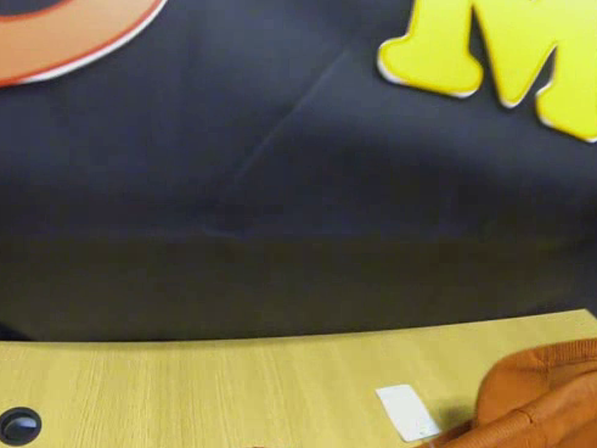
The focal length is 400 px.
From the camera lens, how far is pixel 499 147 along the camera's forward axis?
382mm

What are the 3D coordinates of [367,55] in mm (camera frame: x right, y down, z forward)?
(60, -170, 309)

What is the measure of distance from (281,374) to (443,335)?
0.843 ft

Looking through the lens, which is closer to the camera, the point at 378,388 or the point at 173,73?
the point at 173,73

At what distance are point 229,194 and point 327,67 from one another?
5.97 inches

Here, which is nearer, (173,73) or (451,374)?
(173,73)

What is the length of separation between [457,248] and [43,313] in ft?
1.638

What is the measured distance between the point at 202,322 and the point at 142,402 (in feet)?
0.421

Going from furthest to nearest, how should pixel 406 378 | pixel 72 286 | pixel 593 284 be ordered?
pixel 593 284, pixel 406 378, pixel 72 286

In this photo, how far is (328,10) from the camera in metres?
0.283

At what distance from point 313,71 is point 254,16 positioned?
0.072 meters

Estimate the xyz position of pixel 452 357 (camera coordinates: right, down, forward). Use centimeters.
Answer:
(22.1, 20.3, 48.6)

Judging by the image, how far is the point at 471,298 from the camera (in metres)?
0.514

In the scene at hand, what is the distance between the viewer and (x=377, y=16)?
29.3cm

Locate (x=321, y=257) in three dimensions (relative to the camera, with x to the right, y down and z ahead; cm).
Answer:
(2.4, 3.9, 40.2)

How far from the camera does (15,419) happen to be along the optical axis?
29.7cm

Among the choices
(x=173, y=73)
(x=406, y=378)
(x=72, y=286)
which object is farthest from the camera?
(x=406, y=378)

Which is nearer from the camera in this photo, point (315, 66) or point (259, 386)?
point (315, 66)

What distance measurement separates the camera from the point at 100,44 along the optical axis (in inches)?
9.77

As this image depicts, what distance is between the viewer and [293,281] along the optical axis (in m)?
0.416

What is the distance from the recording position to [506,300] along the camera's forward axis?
533 mm

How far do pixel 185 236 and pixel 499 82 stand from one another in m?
0.364

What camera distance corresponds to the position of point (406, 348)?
1.625 ft
